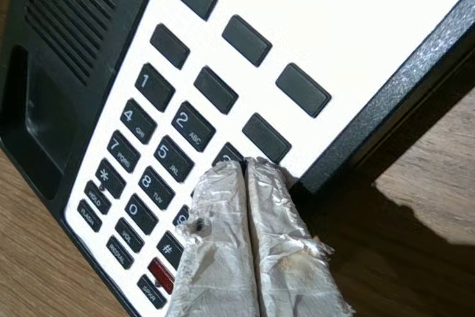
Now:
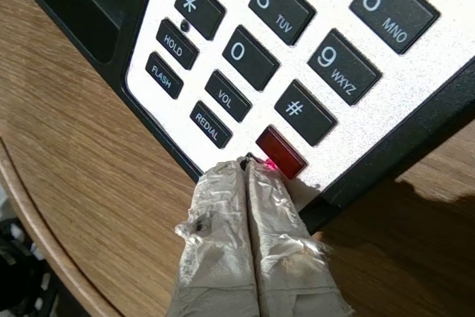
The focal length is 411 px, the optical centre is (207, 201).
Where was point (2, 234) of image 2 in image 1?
out of view
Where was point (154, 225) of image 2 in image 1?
out of view
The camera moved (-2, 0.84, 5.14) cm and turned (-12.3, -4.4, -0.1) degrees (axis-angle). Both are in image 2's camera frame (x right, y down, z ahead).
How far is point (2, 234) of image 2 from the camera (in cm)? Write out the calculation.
In image 1: out of view, so can't triangulate
Depth by eye ≈ 58.1 cm
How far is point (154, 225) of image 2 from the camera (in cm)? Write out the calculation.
In image 1: out of view, so can't triangulate
Depth by eye ≈ 20.7 cm
